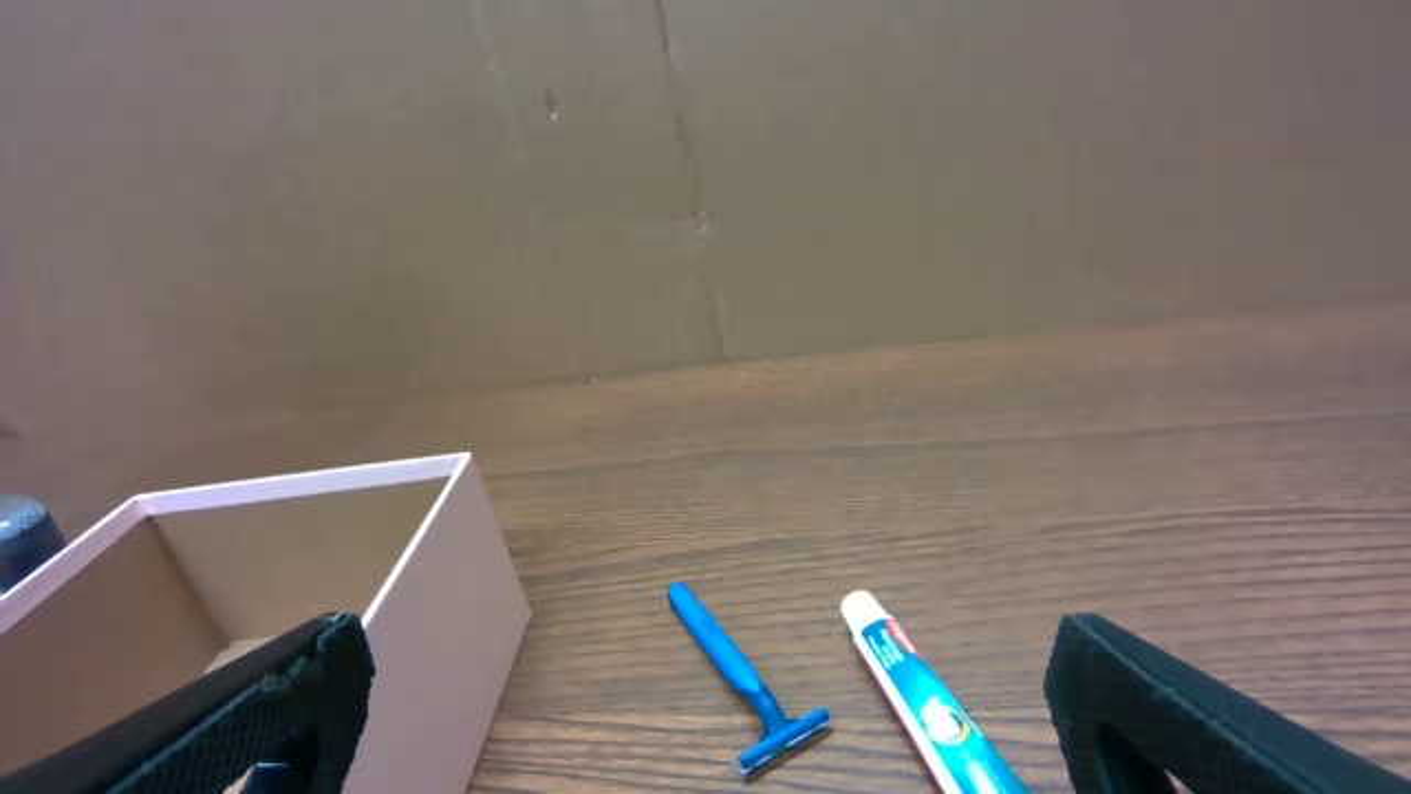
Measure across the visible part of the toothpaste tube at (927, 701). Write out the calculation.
Physical span ~ 2.1 cm
Edges: (902, 721), (945, 687)
Span in pixels = sqrt((945 - 902)**2 + (721 - 687)**2) = 55 px
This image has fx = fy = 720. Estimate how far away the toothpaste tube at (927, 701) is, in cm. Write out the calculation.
Depth = focal length * physical span / span in pixels = 720 * 2.1 / 55 = 27.5 cm
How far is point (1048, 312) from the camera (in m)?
0.587
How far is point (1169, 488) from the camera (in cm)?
38.8
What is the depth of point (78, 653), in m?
0.320
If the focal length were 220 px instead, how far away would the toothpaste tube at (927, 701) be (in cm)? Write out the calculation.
Depth = focal length * physical span / span in pixels = 220 * 2.1 / 55 = 8.4 cm
